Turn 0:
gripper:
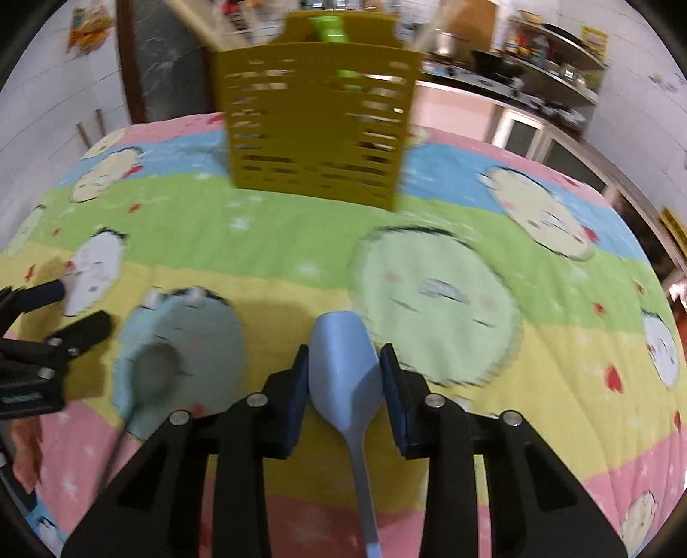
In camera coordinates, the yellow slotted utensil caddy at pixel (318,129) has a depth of 16.8 cm.
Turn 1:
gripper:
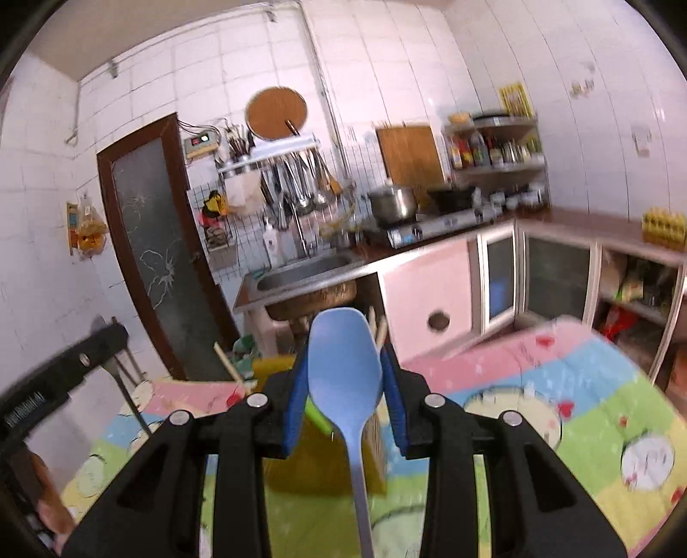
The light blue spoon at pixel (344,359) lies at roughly 10.7 cm from the camera.
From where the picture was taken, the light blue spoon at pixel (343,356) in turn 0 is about 10.7 cm away.
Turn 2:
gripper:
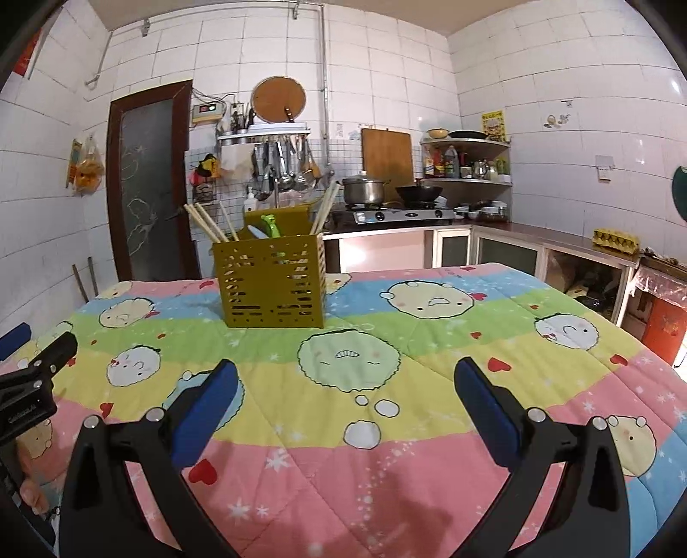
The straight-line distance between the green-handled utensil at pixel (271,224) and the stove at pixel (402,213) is 117.5 cm.
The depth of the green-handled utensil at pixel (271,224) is 38.4 cm.
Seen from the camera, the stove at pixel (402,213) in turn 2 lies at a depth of 143.2 cm.
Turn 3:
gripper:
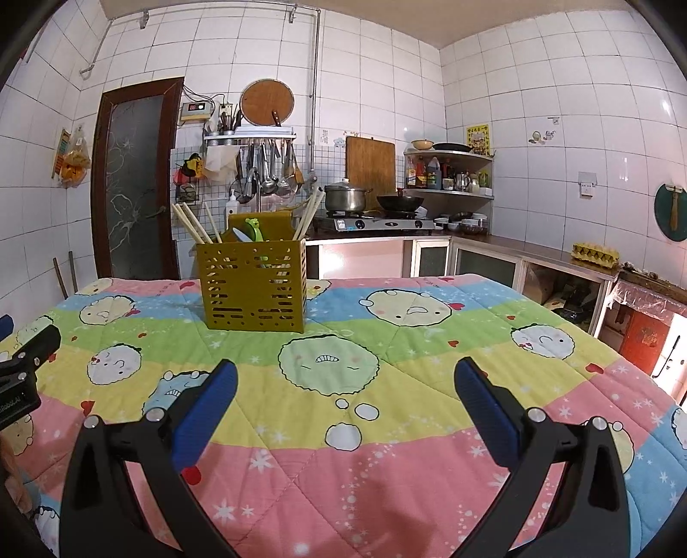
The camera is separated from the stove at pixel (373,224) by 143.7 cm.
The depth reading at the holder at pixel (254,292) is 35.0 cm.
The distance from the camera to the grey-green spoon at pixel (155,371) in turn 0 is 11.4 cm.
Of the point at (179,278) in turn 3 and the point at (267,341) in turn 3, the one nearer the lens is the point at (267,341) in turn 3.
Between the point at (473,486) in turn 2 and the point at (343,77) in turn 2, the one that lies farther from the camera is the point at (343,77) in turn 2.
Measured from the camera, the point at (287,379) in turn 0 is 9.2 cm away.
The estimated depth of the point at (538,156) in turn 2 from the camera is 138.6 cm.
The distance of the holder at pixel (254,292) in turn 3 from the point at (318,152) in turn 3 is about 161.8 cm.
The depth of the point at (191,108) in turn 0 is 111.6 cm.
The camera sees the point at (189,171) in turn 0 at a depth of 23.1 cm.
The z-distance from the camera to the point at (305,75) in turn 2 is 143.1 cm.
